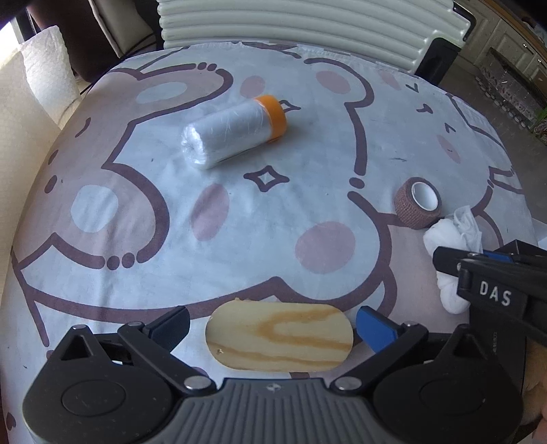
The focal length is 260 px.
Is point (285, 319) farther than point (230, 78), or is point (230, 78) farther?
point (230, 78)

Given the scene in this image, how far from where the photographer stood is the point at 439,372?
57 mm

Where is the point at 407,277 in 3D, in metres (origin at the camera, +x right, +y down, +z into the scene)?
(0.112, 0.023, 0.191)

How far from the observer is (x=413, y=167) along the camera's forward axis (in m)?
0.23

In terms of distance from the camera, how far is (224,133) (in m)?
0.18

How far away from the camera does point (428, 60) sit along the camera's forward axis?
271mm

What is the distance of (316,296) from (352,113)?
21.0 centimetres

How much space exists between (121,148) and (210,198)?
0.409 ft

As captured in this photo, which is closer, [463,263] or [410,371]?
[410,371]

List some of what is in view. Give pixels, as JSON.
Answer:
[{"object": "paper towel roll", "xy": [44, 79]}]

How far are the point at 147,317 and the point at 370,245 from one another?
181 mm

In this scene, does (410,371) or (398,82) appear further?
(398,82)

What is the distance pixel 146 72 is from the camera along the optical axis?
25.9 cm

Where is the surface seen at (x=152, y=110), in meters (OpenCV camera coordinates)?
(-0.136, -0.158, 0.235)

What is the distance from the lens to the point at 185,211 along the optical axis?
7.65 inches

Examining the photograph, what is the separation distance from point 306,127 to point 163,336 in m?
0.23

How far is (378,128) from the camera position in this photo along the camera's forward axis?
0.813ft

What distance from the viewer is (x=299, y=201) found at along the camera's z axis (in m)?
0.20
